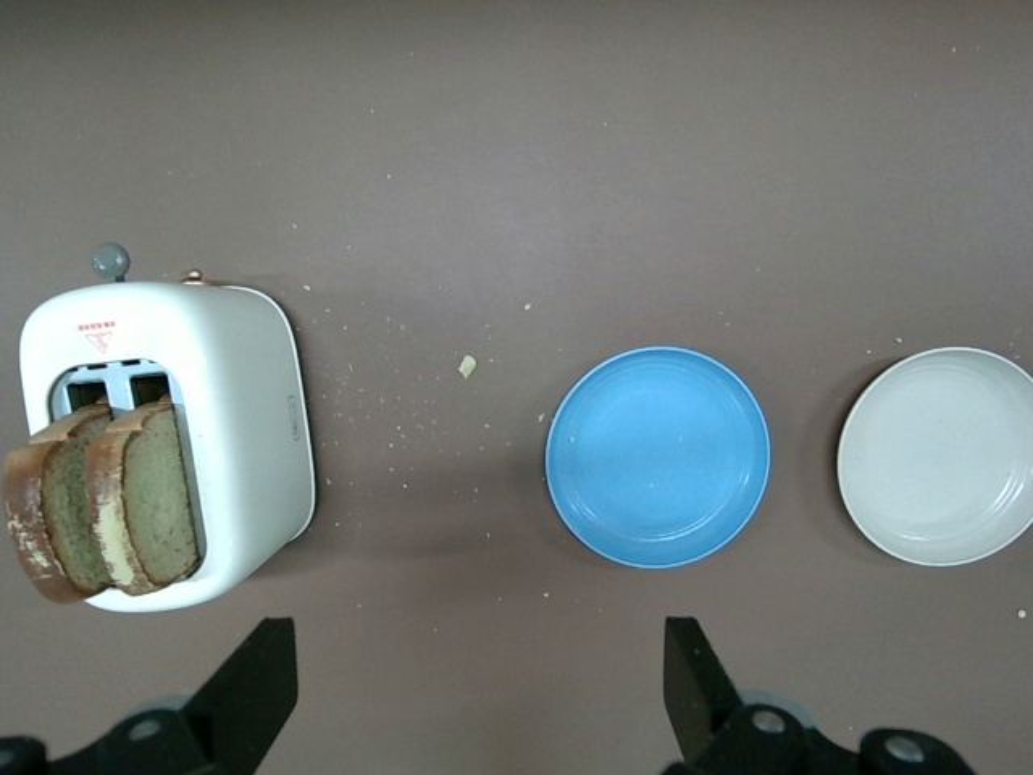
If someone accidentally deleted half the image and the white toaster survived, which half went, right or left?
right
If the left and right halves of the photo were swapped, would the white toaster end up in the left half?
no
